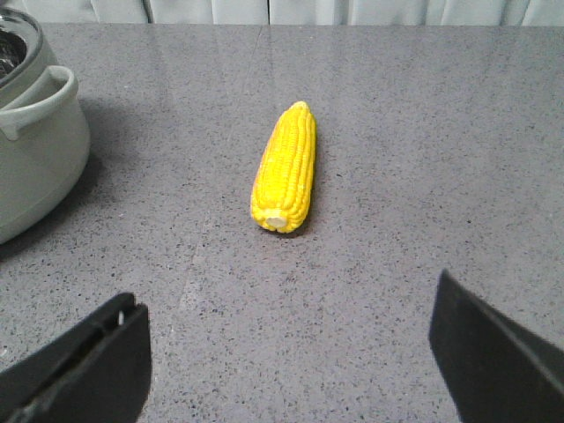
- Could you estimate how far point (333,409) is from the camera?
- roughly 27.7 centimetres
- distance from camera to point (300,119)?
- roughly 44.2 centimetres
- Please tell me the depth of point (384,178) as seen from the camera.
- roughly 43.1 centimetres
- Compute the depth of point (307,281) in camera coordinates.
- roughly 34.7 centimetres
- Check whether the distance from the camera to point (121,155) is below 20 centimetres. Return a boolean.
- false
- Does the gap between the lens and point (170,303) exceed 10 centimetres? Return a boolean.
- true
